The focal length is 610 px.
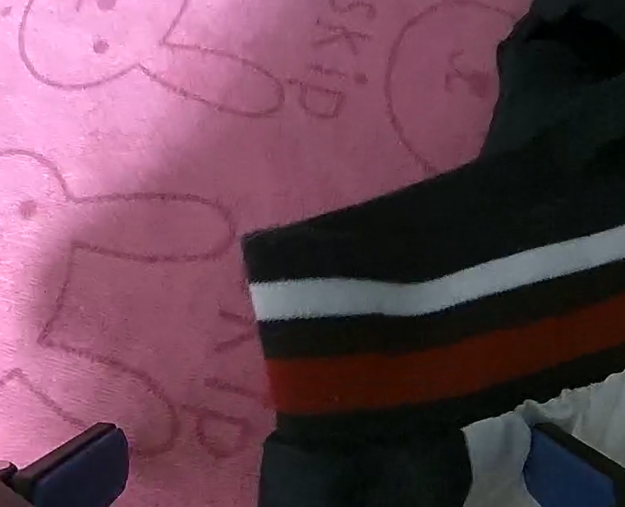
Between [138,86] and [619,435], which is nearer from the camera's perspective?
[619,435]

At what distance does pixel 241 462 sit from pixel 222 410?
0.014 metres

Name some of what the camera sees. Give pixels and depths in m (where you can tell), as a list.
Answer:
- dark striped sweater [620,179]
- pink blanket [4,121]: 0.175 m

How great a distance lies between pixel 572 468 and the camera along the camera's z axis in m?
0.106

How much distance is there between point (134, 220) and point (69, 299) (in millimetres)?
29

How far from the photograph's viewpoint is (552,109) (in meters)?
0.173

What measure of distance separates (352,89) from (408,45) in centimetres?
2.7

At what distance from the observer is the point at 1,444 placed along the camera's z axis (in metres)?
0.146

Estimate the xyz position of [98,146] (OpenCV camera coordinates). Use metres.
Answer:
(-0.064, -0.032, 0.174)

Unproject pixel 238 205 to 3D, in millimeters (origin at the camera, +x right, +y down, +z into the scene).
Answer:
(-21, -14, 172)

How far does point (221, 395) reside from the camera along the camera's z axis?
6.12 inches

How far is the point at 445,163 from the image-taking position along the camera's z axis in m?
0.181

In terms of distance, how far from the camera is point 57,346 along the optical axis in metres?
0.156

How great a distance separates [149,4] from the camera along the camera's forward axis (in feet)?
0.631

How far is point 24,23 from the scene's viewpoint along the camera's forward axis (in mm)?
187

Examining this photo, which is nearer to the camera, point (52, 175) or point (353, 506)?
point (353, 506)
